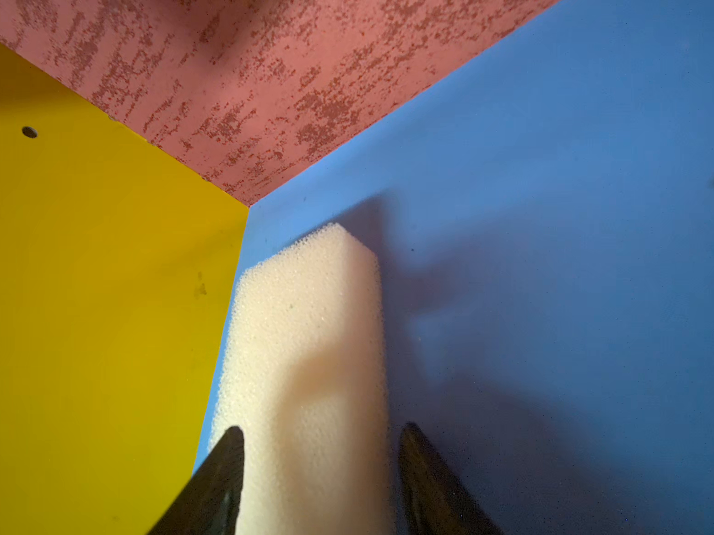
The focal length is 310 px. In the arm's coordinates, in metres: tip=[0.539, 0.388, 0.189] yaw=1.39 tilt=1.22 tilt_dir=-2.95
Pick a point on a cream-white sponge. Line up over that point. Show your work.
Cream-white sponge: pixel (307, 355)
Spot straight below the gripper: (318, 443)
Gap right in the image ≈ -0.005 m
Gap up in the image ≈ 0.027 m
Image right, in the arm's axes = (cos(yaw), sin(yaw)) = (cos(1.39), sin(1.39)) = (0.180, 0.984)
Image up, in the arm's axes = (-sin(yaw), cos(yaw)) = (-0.984, 0.180)
Move = gap right × image right + gap up × image up = -0.005 × (0.180, 0.984) + 0.027 × (-0.984, 0.180) = (-0.027, 0.000) m
New position = tip + move = (0.539, 0.388) + (-0.027, 0.000) = (0.512, 0.388) m
Length of the move = √((-0.027)² + 0.000²) = 0.027 m
Lined up already (within 0.02 m)? 0.027 ≥ 0.02, so no
